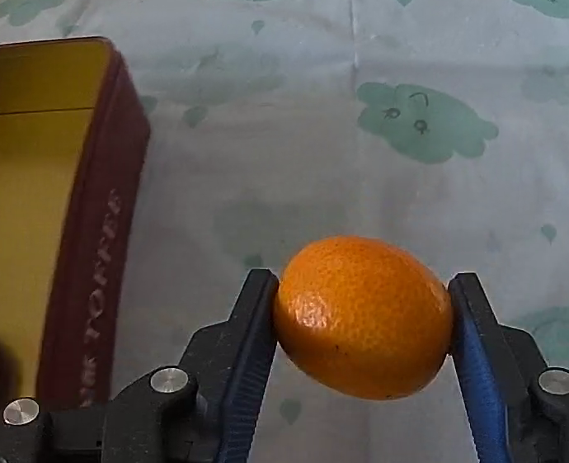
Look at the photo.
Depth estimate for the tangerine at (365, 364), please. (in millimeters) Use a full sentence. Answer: Seen from the camera, the tangerine at (365, 364) lies at a depth of 98 mm.
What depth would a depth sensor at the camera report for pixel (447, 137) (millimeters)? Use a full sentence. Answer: The depth of pixel (447, 137) is 217 mm.
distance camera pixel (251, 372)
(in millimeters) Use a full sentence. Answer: The scene depth at pixel (251, 372) is 92 mm.
